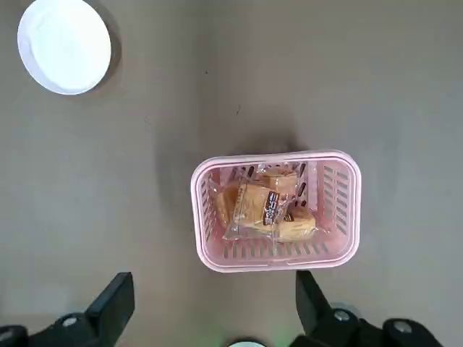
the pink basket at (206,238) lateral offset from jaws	Left by 4cm
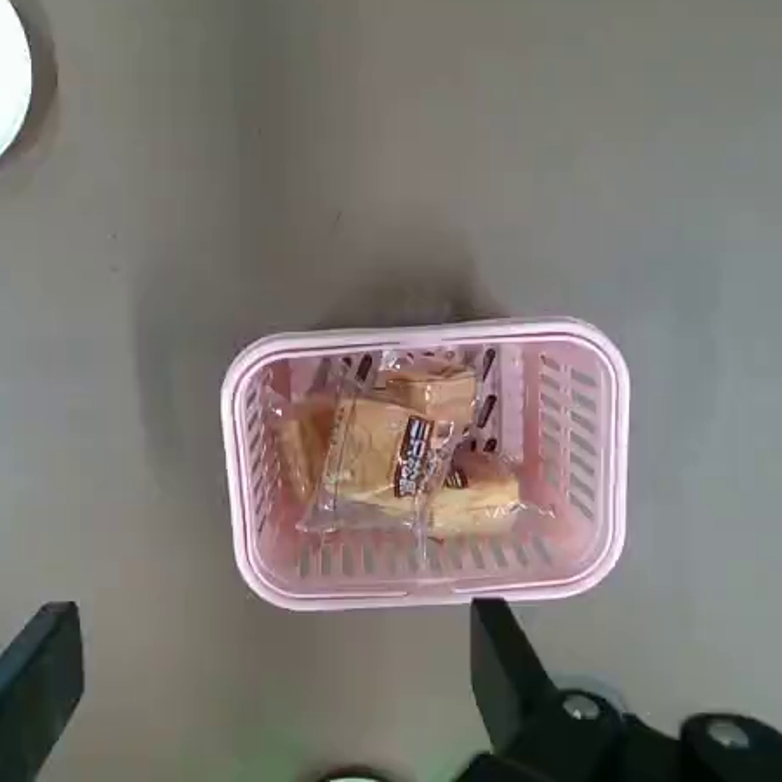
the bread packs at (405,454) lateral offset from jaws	Right by 7cm
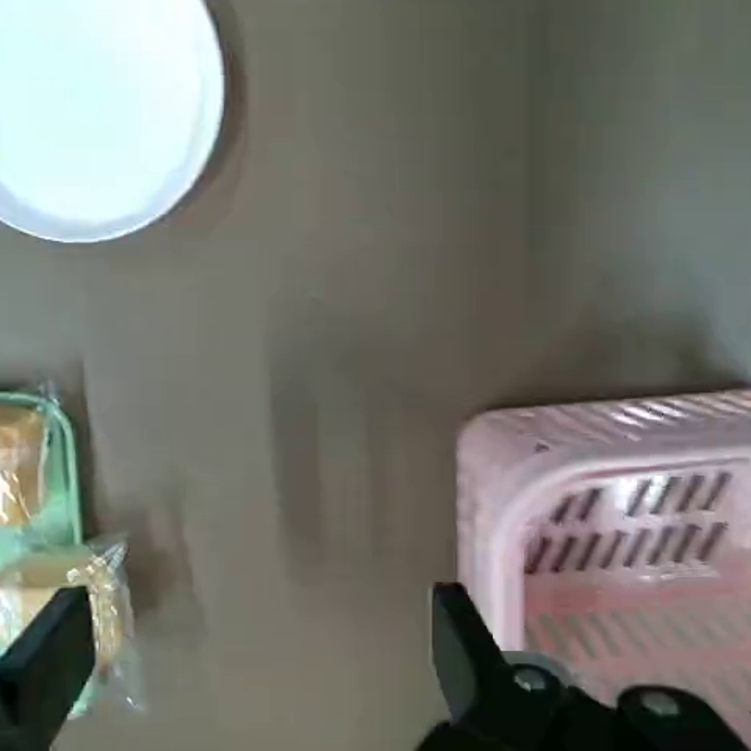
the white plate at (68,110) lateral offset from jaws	Left by 14cm
